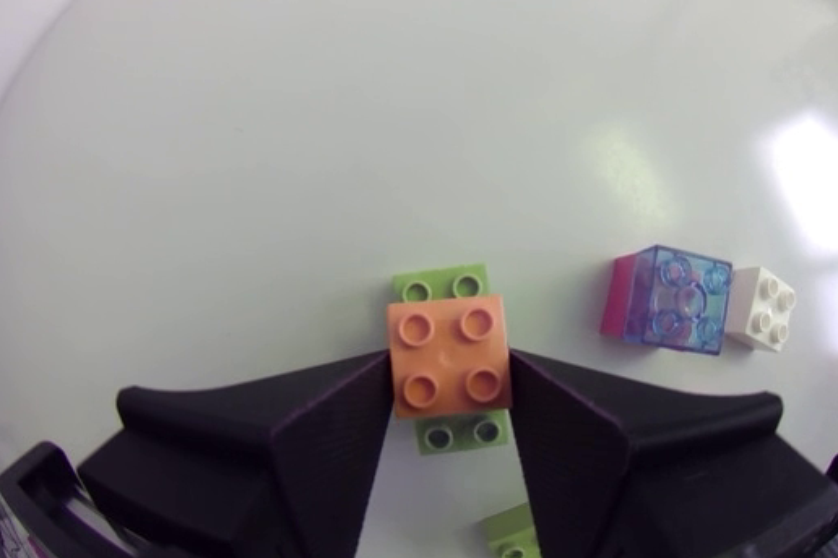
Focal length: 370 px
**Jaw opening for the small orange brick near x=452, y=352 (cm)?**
Somewhere near 3.2cm.

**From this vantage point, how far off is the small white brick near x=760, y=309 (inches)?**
I'd estimate 4.6in.

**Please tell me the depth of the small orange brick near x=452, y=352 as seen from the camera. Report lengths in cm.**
It's roughly 9.8cm from the lens.

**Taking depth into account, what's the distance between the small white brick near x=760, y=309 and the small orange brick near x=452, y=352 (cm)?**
Around 13.6cm, point to point.

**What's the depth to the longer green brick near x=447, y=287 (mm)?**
The longer green brick near x=447, y=287 sits about 117mm away.

